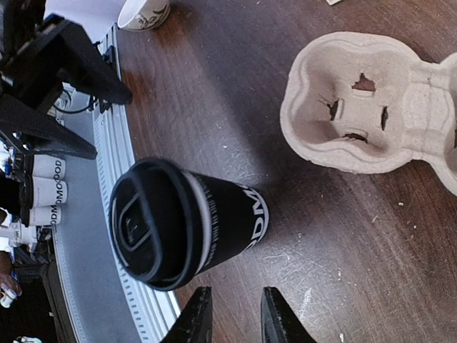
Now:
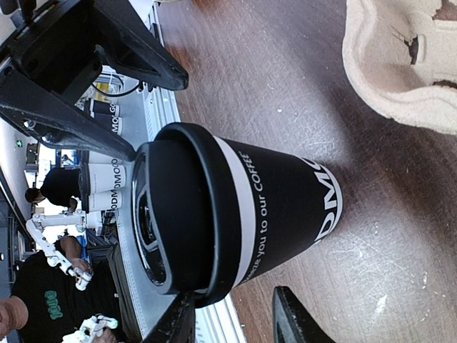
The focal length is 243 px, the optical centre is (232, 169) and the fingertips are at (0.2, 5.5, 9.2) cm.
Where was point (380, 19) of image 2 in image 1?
[311, 90]
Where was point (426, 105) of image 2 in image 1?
[334, 153]
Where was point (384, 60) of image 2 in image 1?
[310, 118]
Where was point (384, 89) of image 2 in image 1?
[306, 140]
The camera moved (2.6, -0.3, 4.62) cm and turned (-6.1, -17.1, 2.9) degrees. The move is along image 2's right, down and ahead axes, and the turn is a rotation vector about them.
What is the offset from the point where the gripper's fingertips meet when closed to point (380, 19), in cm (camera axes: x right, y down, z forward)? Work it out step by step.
Same point in image 1: (311, 90)
Lens distortion: too large to triangulate
Estimated depth ~ 9.3 cm
Right of the camera ~ 7.8 cm
Down from the camera ~ -7.9 cm
Offset = (right, down, depth) - fingertips = (7.8, -7.9, 9.3) - (0.2, 5.5, 9.2) = (7.6, -13.4, 0.1) cm
Would the fingertips close on that exact spot? no
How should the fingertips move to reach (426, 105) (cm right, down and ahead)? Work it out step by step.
Same point in image 1: (334, 153)
Lens distortion: too large to triangulate
Estimated depth ~ 7.7 cm
Right of the camera ~ 8.2 cm
Down from the camera ~ -2.7 cm
Offset = (right, down, depth) - fingertips = (8.2, -2.7, 7.7) - (0.2, 5.5, 9.2) = (8.0, -8.2, -1.5) cm
Would the fingertips close on that exact spot? no
